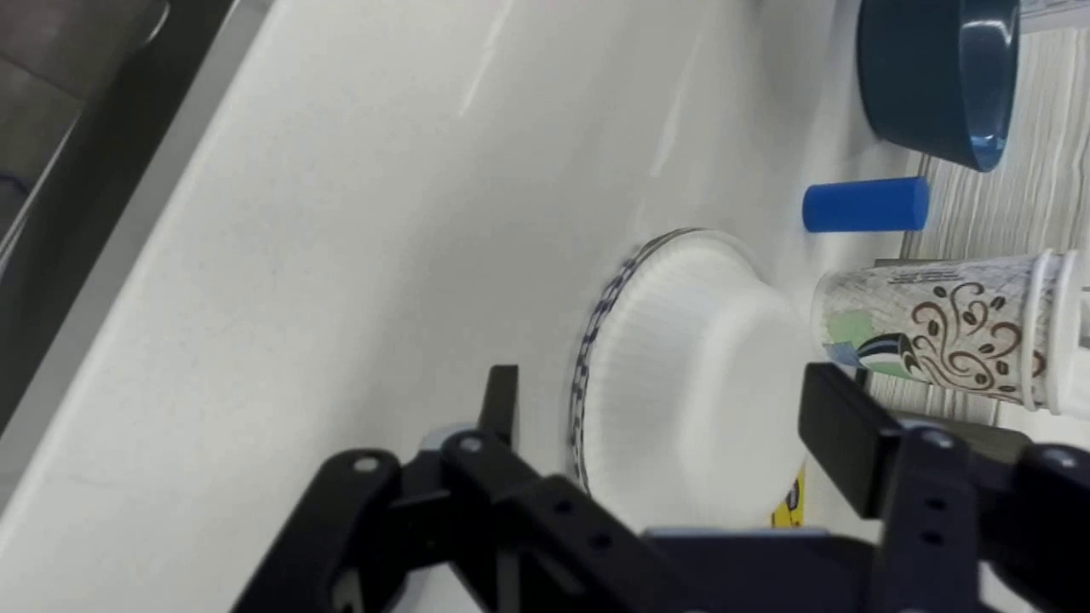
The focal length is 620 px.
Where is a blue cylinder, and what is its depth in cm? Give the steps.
Position in the image: (864, 204)
Edge pixels: (865, 181), (867, 232)
Size in the image = sqrt((867 - 865)**2 + (232 - 181)**2) = 51 px
Real size ~ 2.9 cm
Distance = focal length * real size / size in the image = 620 * 2.9 / 51 = 35.3 cm
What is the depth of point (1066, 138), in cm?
50.1
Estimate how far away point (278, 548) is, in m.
0.09
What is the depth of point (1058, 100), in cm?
51.2
